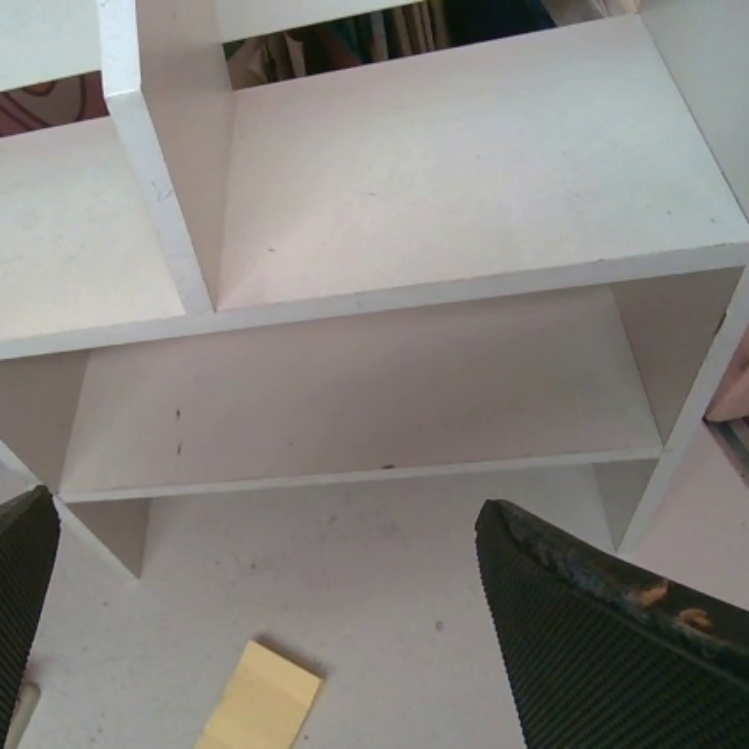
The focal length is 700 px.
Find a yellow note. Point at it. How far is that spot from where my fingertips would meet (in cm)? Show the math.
Where the fingertips would meet: at (266, 510), depth ≈ 14.9 cm
Yellow note: at (254, 725), depth ≈ 41.0 cm
Ahead = object depth - fingertip depth = 41.0 - 14.9 = 26.1 cm
Right of the fingertips ≈ -1.0 cm
Down from the fingertips ≈ 15.8 cm
Total distance = sqrt(ahead^2 + right^2 + down^2) = sqrt(26.1^2 + (-1.0)^2 + 15.8^2) = 30.5 cm
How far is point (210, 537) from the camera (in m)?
0.493
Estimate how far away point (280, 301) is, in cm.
25.3
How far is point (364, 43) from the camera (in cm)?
44.9
